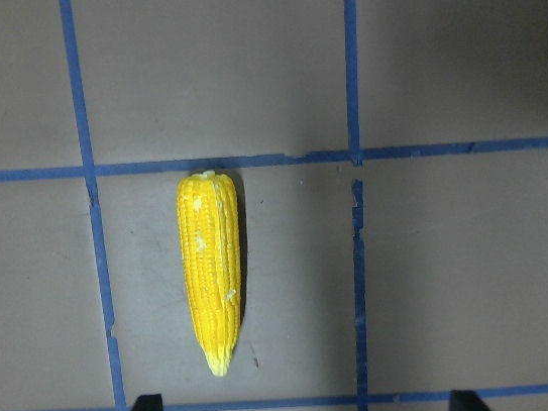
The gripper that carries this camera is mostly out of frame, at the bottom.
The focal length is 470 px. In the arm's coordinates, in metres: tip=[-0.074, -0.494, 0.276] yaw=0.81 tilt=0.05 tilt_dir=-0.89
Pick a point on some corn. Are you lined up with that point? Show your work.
Corn: at (208, 218)
Going straight down, the gripper lands at: (283, 249)
Gap right in the picture ≈ -0.061 m
Gap up in the picture ≈ 0.036 m
Picture right, in the arm's axes = (cos(yaw), sin(yaw)) = (cos(0.81), sin(0.81)) = (0.689, 0.724)
Picture up, in the arm's axes = (-sin(yaw), cos(yaw)) = (-0.724, 0.689)
Move = gap right × picture right + gap up × picture up = -0.061 × (0.689, 0.724) + 0.036 × (-0.724, 0.689) = (-0.068, -0.019) m
New position = tip + move = (-0.074, -0.494) + (-0.068, -0.019) = (-0.142, -0.513) m
Distance to move = √((-0.068)² + (-0.019)²) = 0.071 m
Lined up (within 0.02 m)? 0.071 ≥ 0.02, so no
